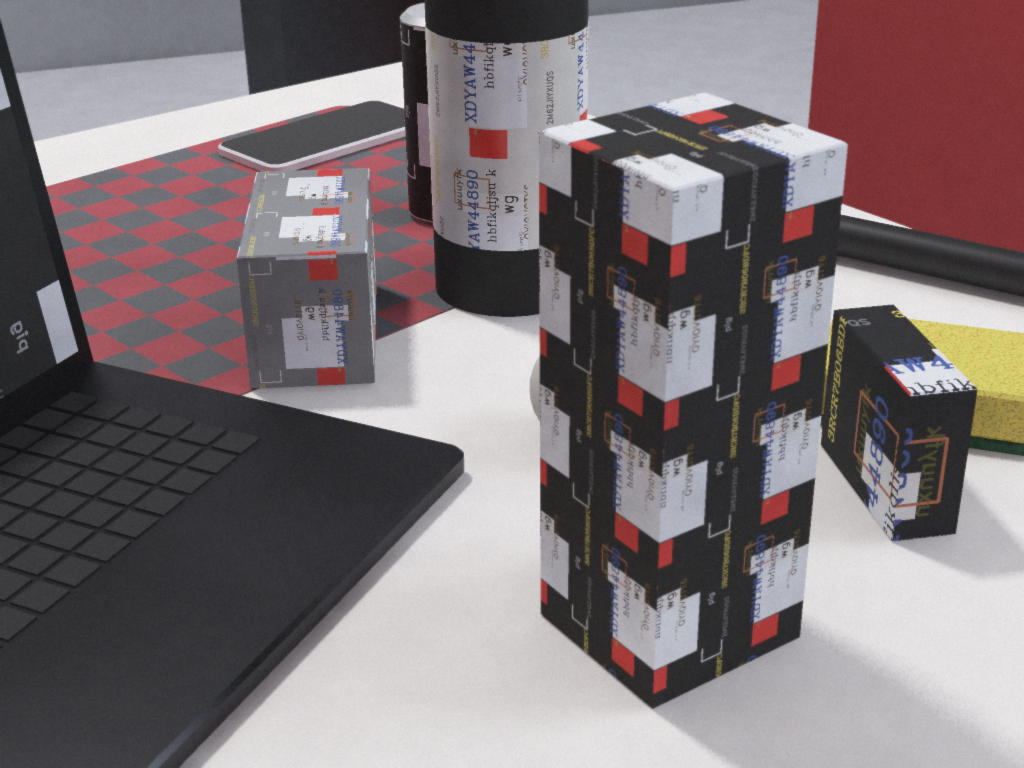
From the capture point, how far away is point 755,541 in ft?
1.763

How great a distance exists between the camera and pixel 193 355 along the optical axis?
0.800 m

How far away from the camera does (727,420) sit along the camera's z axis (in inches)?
19.80

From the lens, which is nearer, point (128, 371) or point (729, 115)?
point (729, 115)

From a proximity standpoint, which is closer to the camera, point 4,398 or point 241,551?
point 241,551

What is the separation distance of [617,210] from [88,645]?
25.9 centimetres

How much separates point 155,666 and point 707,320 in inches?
9.43

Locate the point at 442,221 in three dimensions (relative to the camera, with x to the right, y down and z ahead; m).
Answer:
(-0.039, -0.091, 0.833)

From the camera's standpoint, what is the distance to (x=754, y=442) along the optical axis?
51.6cm

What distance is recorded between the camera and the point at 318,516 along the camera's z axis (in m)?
0.635

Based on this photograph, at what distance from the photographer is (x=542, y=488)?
56.3 centimetres

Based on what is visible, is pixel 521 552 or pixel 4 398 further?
pixel 4 398

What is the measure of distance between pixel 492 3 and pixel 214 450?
10.52 inches

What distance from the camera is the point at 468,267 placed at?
0.831m

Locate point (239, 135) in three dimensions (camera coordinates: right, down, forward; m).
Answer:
(-0.207, -0.189, 1.131)

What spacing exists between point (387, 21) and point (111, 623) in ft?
5.857

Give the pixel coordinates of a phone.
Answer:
(318,138)

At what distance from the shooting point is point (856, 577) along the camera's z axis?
0.613 m
